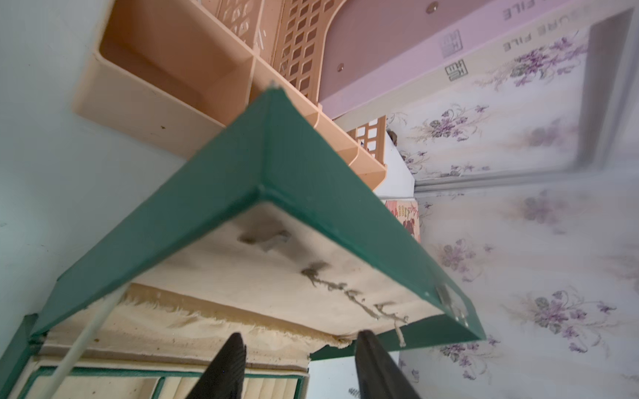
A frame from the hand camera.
<question>Distance of the lid at pixel (222,198) from the lens (mm)? Just the number.</question>
<answer>45</answer>
<question>Find the depth of the spot at (527,68). (in mm) Just the number.</question>
<answer>484</answer>
<question>How far does the camera sit from the spot at (561,262) (mm)? Just the number.</question>
<answer>606</answer>
